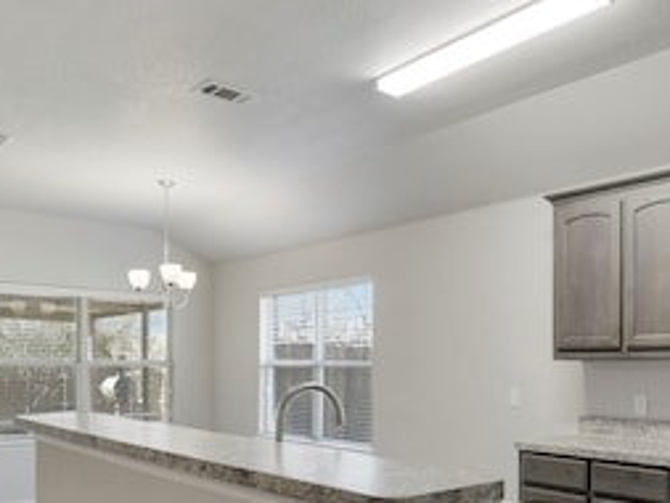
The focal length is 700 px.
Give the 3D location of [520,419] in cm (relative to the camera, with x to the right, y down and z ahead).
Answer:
(124, 112, 445)

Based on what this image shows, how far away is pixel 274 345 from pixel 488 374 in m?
3.07

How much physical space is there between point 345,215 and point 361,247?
12.7 inches

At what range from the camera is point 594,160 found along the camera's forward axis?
400 centimetres

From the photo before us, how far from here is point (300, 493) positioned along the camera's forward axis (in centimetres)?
137

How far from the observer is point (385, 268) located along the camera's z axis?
575cm

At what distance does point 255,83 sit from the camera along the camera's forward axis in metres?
3.84

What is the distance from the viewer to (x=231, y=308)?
310 inches

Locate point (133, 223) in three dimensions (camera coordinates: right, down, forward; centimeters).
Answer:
(-200, -22, 766)

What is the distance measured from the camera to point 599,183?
12.6 feet

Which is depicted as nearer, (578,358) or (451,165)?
(578,358)

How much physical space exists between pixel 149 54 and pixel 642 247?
2.60 metres

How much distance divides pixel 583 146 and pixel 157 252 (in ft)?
16.9

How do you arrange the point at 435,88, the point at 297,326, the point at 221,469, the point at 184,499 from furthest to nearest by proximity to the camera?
the point at 297,326 > the point at 435,88 > the point at 184,499 > the point at 221,469

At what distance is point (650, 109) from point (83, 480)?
3.10 meters

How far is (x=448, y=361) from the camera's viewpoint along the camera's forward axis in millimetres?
5046

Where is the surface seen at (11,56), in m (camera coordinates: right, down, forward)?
(-1.48, -0.87, 3.71)

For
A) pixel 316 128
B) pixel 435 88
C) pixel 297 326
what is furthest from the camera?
pixel 297 326

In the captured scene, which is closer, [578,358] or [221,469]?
[221,469]

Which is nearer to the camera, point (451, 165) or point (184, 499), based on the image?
point (184, 499)

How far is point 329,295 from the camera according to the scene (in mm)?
6563

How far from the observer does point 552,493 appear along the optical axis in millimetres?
3489

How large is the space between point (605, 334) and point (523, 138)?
1253 millimetres
